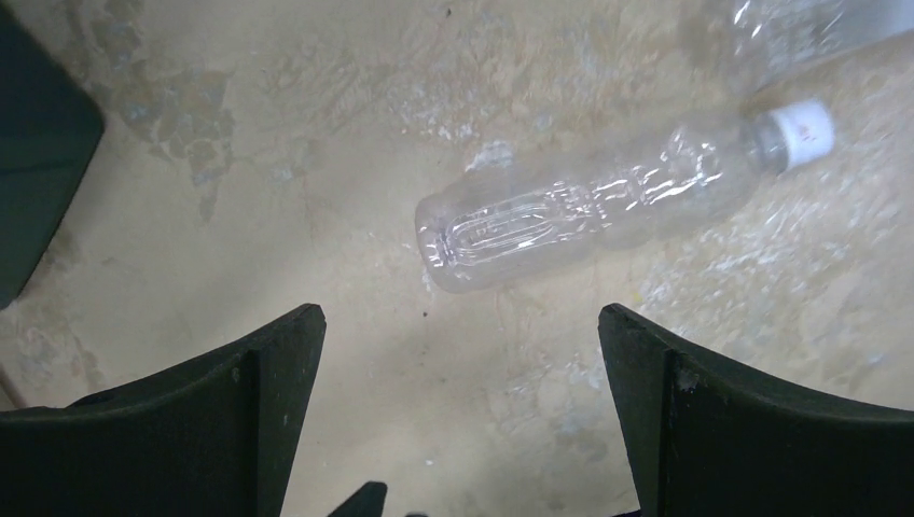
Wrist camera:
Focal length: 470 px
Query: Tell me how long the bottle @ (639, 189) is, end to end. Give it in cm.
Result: 24.4 centimetres
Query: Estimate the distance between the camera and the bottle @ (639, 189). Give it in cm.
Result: 28.2 centimetres
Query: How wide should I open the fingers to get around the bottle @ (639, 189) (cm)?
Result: 6.6 centimetres
